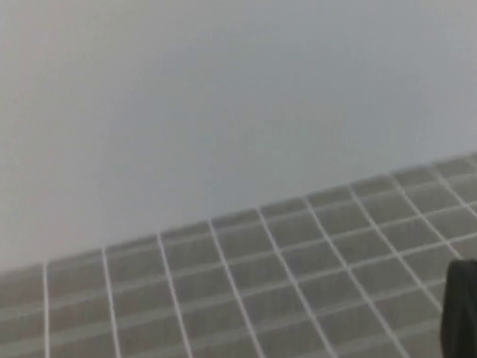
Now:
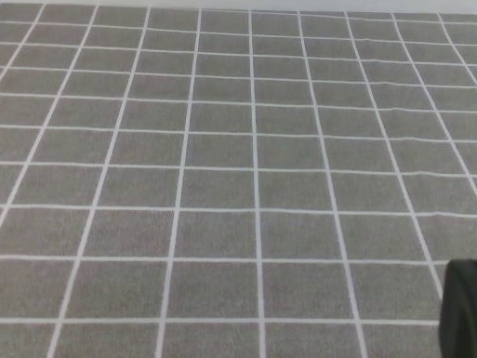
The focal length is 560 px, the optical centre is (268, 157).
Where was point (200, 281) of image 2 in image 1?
out of view
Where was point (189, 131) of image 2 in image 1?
out of view
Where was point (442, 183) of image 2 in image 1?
out of view
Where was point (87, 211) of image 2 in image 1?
out of view
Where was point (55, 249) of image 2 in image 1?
out of view
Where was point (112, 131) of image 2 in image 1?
out of view
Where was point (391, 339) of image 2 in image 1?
out of view
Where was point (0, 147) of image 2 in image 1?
out of view
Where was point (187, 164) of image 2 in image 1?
out of view
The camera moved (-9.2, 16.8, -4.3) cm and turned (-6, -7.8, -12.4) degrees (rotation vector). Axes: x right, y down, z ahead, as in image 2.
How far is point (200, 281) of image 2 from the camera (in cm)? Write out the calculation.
Same point in image 1: out of view, so can't triangulate
Depth by eye ~ 29.5 cm
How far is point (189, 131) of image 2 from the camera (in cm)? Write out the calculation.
Same point in image 1: out of view, so can't triangulate
Depth by eye ~ 40.0 cm
